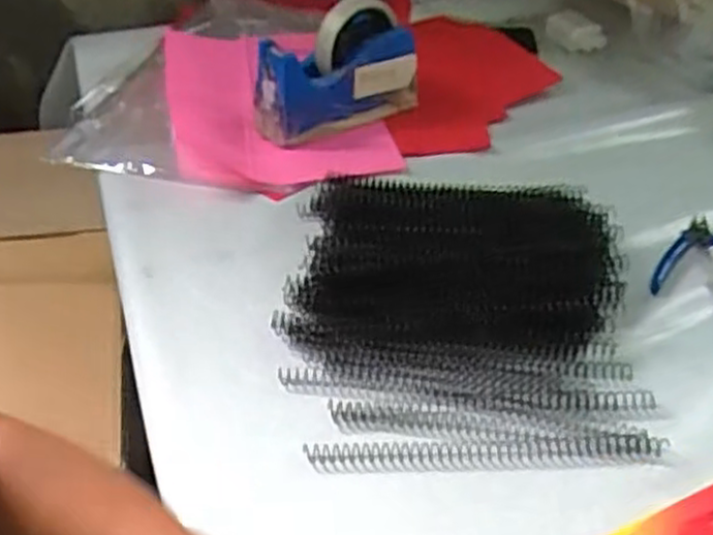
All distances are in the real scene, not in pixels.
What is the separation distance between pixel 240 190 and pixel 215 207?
0.031 meters

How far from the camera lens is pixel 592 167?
0.732 meters

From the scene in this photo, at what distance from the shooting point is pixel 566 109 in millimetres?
835

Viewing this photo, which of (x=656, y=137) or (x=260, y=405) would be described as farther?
(x=656, y=137)

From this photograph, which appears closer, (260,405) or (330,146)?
(260,405)

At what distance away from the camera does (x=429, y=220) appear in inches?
23.71

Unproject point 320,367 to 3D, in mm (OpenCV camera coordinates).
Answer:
(-24, 68, 530)

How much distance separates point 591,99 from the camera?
0.853m

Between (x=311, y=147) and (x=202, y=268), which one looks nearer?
(x=202, y=268)

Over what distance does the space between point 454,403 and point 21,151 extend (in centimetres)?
60.1

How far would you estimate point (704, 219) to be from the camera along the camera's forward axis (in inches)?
26.17

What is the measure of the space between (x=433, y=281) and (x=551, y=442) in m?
0.140

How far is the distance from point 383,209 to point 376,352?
0.128m

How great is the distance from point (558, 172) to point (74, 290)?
47.1 centimetres

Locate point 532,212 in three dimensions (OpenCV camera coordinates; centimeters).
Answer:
(13.7, -4.2, 62.4)

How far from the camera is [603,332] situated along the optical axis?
54.6 centimetres

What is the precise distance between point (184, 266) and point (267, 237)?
7.1 cm

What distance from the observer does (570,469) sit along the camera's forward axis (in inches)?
18.67

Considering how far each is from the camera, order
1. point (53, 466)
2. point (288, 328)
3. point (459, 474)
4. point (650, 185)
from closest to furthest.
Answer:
point (53, 466)
point (459, 474)
point (288, 328)
point (650, 185)

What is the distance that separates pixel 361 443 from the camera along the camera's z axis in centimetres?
47.6

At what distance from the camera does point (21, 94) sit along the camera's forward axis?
41.11 inches

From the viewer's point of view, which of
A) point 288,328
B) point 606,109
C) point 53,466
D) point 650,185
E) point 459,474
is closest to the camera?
point 53,466

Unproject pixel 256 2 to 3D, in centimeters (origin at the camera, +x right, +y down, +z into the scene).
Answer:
(-11.4, -29.8, 92.4)
